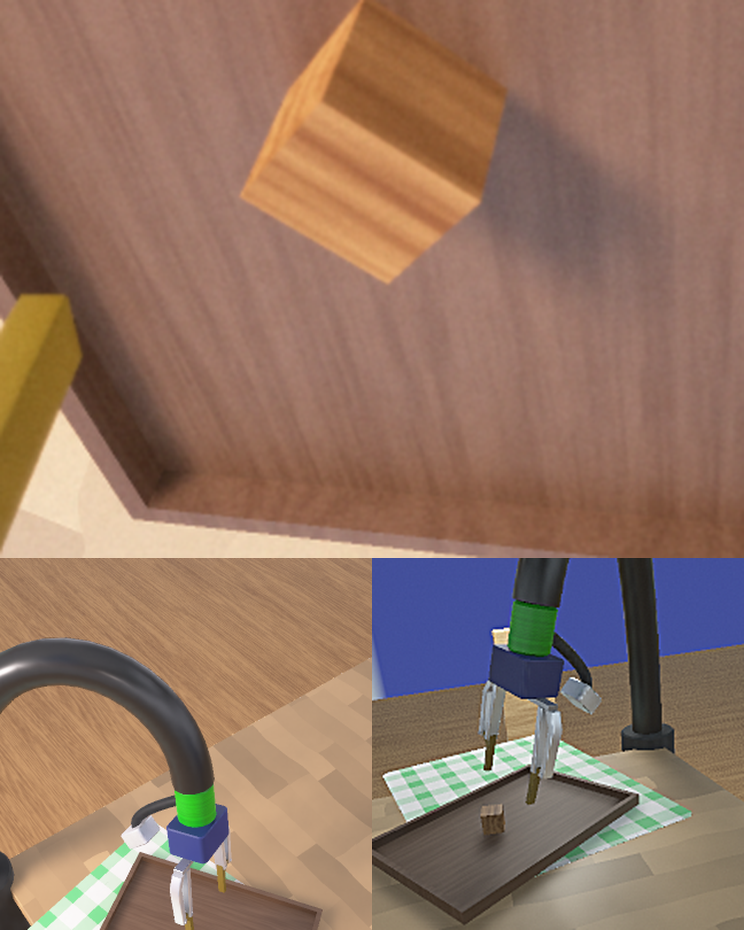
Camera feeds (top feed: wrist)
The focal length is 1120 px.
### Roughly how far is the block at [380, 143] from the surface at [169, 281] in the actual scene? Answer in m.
0.092 meters

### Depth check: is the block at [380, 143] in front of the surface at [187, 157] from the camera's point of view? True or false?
True

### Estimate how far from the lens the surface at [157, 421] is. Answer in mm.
275 millimeters

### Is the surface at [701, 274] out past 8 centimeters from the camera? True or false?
True

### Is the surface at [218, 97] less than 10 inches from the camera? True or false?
True

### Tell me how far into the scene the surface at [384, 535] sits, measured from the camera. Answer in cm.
26.8 centimeters

